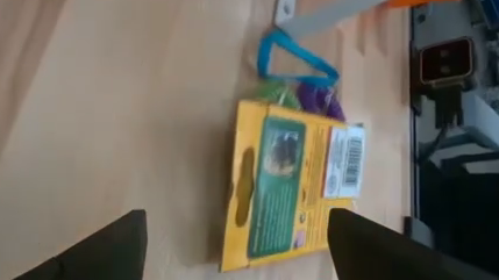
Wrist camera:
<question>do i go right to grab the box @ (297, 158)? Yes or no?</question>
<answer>Yes</answer>
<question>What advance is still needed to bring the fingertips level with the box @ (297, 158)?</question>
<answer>Along where the gripper points, the separation between its tips and the box @ (297, 158) is 7.3 cm.</answer>
